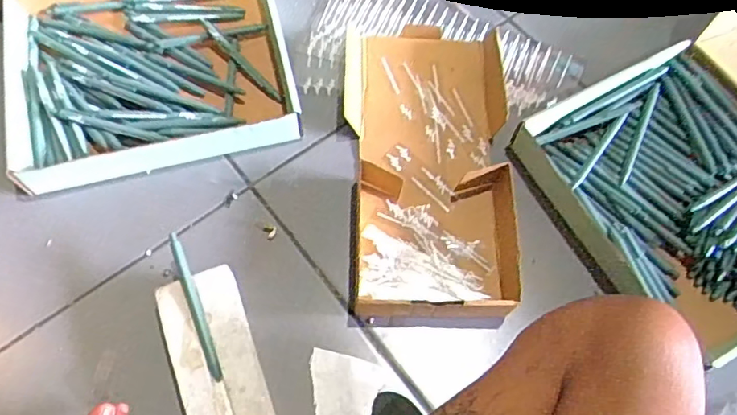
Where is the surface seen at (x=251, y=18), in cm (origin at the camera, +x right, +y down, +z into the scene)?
(-14.6, -23.6, 71.6)

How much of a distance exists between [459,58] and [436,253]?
0.256m

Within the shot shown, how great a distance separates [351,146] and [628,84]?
1.067 ft

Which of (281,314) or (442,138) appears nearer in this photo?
(281,314)

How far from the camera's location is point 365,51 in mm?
699

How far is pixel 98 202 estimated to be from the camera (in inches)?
24.02

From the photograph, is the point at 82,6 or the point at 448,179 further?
the point at 82,6

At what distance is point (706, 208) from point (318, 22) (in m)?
0.491

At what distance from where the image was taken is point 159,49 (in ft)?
2.248

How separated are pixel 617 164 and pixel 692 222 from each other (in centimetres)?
9.4

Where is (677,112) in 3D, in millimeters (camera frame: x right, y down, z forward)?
(349, -108, 649)

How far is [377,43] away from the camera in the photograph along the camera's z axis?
0.706m

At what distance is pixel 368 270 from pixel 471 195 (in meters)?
0.138

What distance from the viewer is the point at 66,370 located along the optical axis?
21.66 inches

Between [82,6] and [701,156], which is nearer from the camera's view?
[701,156]

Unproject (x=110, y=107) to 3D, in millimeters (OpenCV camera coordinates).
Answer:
(-287, -111, 638)

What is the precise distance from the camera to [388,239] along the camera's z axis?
2.001ft

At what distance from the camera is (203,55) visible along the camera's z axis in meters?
0.685

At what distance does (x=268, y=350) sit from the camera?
565 millimetres

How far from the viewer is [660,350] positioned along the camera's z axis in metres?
0.397

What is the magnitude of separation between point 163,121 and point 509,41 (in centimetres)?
42.6
